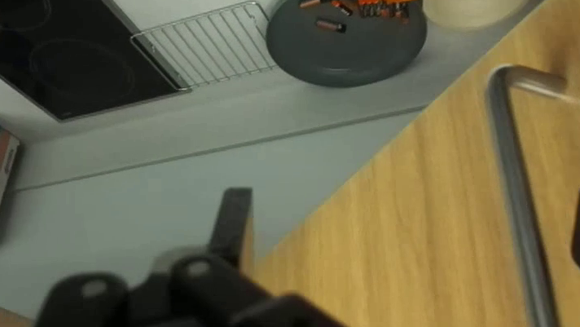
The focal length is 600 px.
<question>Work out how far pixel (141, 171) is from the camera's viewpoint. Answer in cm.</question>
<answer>116 centimeters</answer>
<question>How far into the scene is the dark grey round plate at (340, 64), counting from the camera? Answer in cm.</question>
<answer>100 centimeters</answer>
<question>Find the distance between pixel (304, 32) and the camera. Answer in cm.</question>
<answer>94 centimeters</answer>
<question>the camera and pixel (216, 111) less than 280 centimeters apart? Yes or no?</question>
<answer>Yes</answer>
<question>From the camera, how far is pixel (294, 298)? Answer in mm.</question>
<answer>100 millimeters</answer>
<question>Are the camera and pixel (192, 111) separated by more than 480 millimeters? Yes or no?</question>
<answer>Yes</answer>
